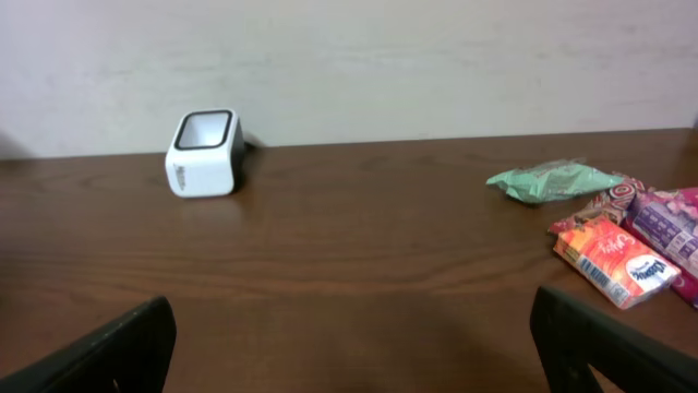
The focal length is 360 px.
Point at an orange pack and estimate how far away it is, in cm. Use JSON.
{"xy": [624, 268], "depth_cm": 29.1}
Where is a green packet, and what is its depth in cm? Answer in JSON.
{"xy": [561, 179], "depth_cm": 40.4}
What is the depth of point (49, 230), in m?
0.44
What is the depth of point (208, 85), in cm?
57.4
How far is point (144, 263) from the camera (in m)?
0.38
